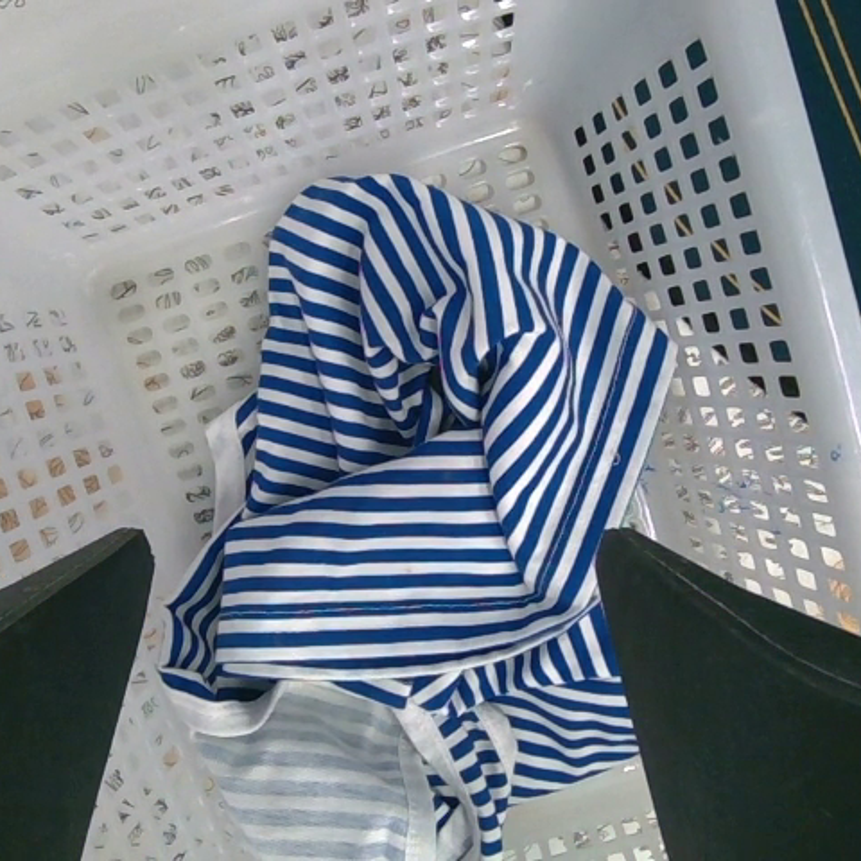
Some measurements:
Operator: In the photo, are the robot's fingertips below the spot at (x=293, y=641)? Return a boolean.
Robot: false
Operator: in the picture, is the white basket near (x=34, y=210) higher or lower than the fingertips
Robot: higher
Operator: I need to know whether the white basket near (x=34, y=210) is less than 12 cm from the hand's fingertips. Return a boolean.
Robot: false
